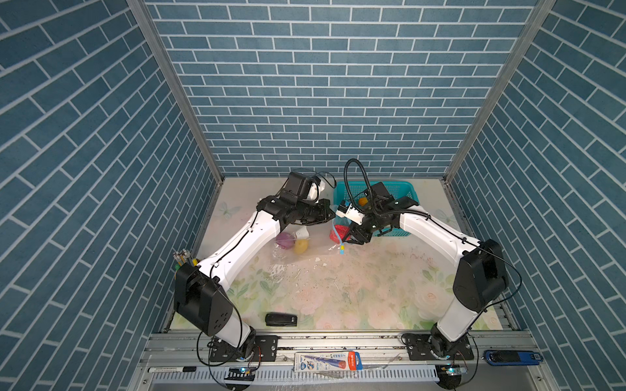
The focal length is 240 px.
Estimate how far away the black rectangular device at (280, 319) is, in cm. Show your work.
Endpoints: (264, 319), (296, 319)
Actual size ≈ 10.3 cm
Size in pixels = 296 − 264 = 32 px
Distance from the camera = focal length × actual size / size in pixels = 240 × 10.3 / 32 = 77.2 cm
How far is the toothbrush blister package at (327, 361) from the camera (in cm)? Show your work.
Endpoints: (292, 362), (362, 360)
Actual size ≈ 21.2 cm
Size in pixels = √((362 − 292)² + (362 − 360)²) = 70 px
Distance from the camera = focal length × actual size / size in pixels = 240 × 21.2 / 70 = 72.7 cm
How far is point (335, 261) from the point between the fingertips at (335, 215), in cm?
25.1
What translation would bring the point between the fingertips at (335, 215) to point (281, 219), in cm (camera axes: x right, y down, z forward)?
-13.3, -0.6, -23.5
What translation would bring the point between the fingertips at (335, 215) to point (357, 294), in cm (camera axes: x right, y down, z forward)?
8.3, 28.8, 7.8
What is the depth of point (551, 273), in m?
0.706
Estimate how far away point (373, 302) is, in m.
0.849
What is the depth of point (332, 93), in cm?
92.4
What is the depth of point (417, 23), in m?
0.753
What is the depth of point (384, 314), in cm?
82.5
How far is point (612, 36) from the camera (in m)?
0.556
